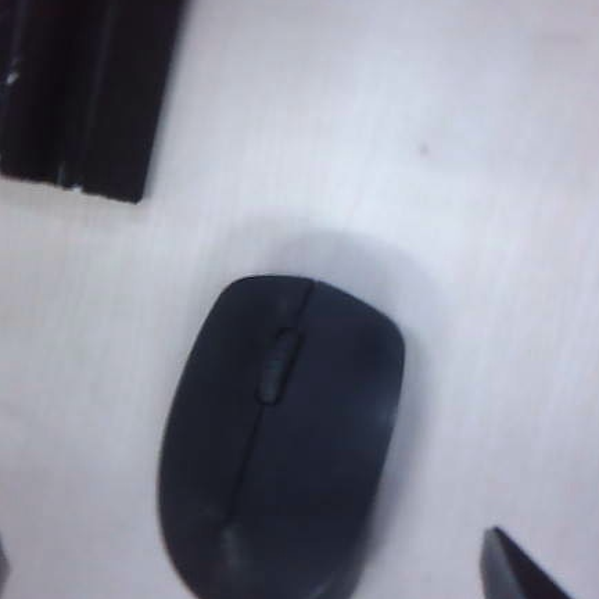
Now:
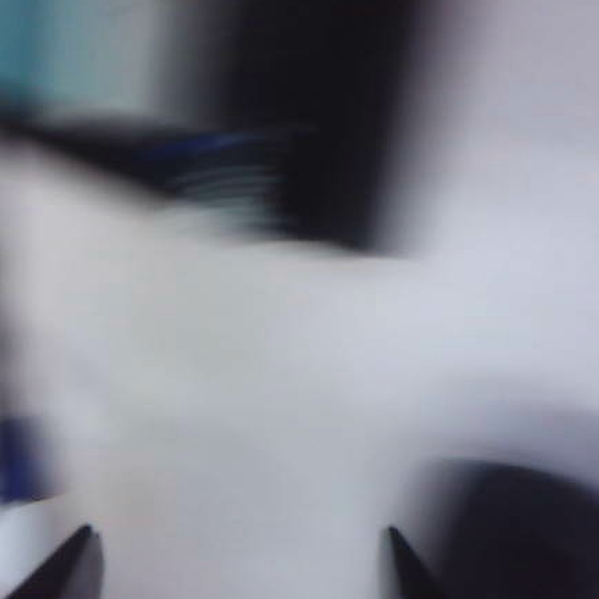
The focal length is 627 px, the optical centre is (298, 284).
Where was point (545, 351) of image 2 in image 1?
[241, 260]
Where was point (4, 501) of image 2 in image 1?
out of view
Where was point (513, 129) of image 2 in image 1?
[199, 84]
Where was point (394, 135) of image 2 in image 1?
[94, 85]
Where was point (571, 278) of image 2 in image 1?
[252, 197]
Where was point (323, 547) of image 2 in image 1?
[88, 474]
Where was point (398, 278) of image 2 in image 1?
[128, 218]
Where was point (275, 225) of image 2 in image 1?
out of view
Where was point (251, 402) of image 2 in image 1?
[13, 357]
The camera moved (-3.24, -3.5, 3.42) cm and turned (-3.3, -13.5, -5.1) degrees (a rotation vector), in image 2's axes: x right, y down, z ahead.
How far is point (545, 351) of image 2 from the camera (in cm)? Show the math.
Match in image 1: (241, 260)
Lens distortion: small
With the camera's turn undone = (241, 260) rotated by (3.3, 13.5, 5.1) degrees = (393, 225)
Disparity in x = 393 - 545 = -152 px
Pixels from centre = 393 - 298 = 95 px
Depth = (focal length × move right - pixels from centre × move ahead) / disparity = (627 × (-3.24) - 95 × 3.42) / (-152) = (-2031.48 - 324.9) / (-152) = -2356.38 / (-152) = 15.5 cm
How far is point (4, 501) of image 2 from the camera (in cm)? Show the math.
Match in image 1: out of view, so can't triangulate
Estimated depth ≈ 28.9 cm
